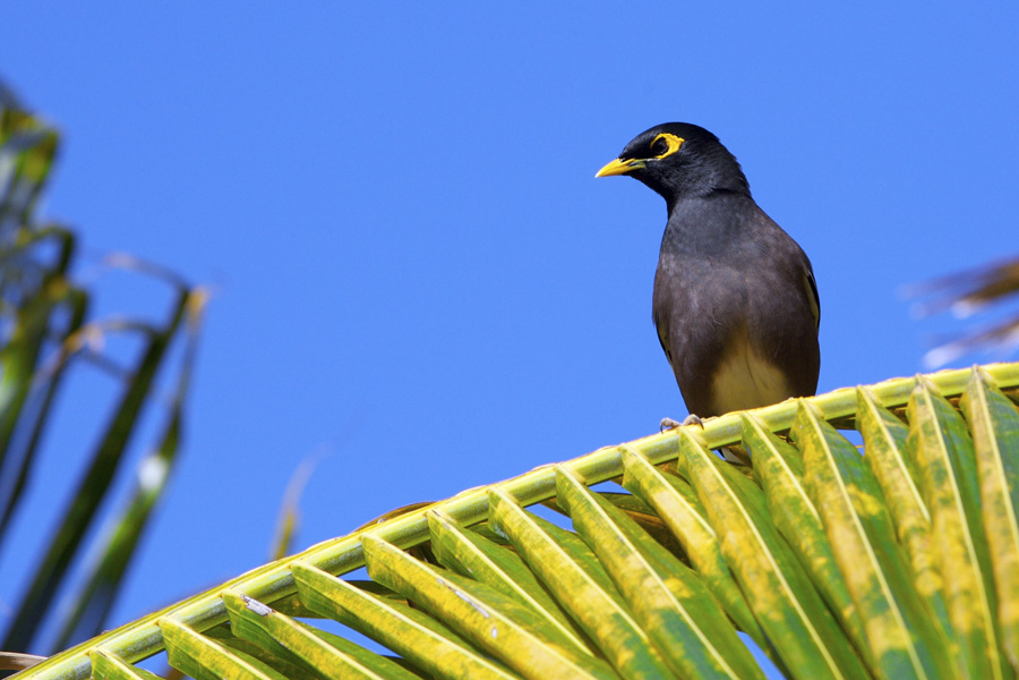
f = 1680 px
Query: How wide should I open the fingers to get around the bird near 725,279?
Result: 7.2 centimetres
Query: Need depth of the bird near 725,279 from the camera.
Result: 74.5 centimetres
